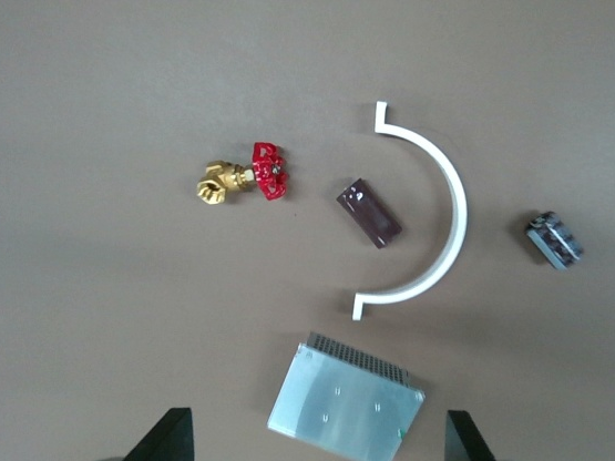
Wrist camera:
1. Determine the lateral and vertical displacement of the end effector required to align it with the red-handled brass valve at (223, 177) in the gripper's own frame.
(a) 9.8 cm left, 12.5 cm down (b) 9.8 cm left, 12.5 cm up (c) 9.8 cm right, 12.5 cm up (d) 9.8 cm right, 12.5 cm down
b
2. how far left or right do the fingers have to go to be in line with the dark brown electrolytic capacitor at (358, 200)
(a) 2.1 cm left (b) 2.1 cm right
b
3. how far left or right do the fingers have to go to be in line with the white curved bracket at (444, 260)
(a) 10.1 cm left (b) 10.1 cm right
b
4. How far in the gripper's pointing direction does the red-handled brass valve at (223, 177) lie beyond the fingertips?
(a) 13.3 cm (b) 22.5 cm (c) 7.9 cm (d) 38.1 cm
b
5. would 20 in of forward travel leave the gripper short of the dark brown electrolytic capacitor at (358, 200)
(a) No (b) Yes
a
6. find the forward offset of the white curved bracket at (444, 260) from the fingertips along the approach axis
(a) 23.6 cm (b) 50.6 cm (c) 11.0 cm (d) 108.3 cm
a
